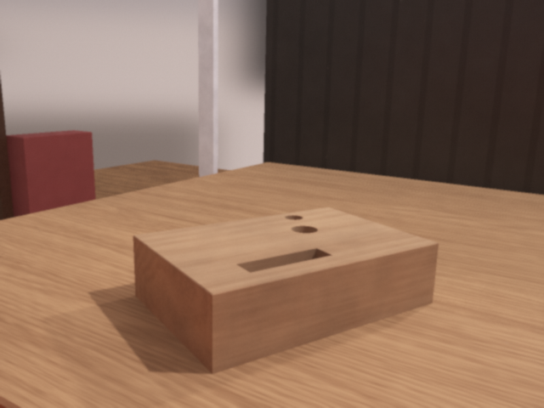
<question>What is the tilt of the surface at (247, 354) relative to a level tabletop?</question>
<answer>~90 deg.</answer>
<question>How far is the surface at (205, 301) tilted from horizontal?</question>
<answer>~90 deg.</answer>
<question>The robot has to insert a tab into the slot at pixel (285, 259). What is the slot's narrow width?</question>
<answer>~0.015 m.</answer>
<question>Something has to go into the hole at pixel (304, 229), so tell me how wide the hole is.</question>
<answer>~0.019 m.</answer>
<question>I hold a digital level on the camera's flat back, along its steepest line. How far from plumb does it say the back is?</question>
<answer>~13 deg.</answer>
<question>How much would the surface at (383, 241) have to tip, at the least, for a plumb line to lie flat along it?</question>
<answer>~90 deg.</answer>
